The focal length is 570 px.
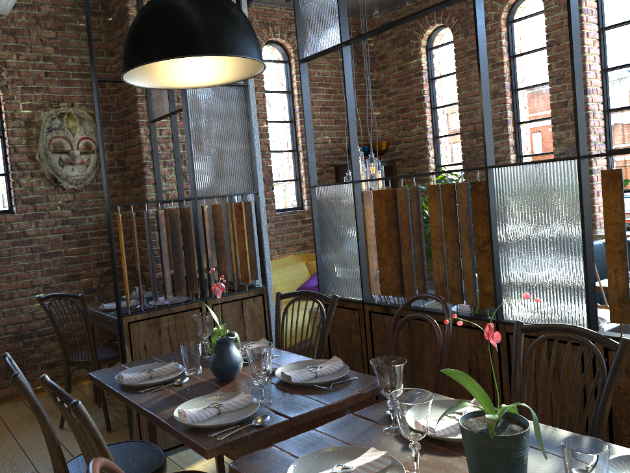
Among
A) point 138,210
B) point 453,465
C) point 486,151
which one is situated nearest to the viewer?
point 453,465

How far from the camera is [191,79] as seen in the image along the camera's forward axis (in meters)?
2.30

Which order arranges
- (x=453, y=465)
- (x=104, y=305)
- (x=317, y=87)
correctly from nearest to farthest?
(x=453, y=465)
(x=104, y=305)
(x=317, y=87)

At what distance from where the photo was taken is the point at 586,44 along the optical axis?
4921 millimetres

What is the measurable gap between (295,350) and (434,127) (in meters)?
4.15

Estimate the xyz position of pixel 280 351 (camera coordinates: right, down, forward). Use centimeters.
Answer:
(-15, 49, 246)

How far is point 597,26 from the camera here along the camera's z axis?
504cm

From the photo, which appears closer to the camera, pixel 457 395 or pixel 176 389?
pixel 176 389

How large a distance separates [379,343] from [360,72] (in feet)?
14.5

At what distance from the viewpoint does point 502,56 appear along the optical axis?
5.46m

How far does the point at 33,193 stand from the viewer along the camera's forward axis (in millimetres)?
4293

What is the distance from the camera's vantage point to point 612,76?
16.6 ft

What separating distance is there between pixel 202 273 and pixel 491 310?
5.28 feet

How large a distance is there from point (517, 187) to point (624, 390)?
0.76 m

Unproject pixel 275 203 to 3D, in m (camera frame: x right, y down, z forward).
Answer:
(-0.41, -0.35, 5.95)

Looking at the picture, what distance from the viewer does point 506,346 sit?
229cm

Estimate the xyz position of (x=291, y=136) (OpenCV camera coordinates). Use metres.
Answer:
(-0.26, -1.07, 6.08)

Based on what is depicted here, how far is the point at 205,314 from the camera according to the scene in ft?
8.04

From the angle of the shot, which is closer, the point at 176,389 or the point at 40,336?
the point at 176,389

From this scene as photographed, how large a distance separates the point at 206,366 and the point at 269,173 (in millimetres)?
3619

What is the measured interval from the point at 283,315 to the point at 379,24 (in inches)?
186

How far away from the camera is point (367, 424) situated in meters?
1.65
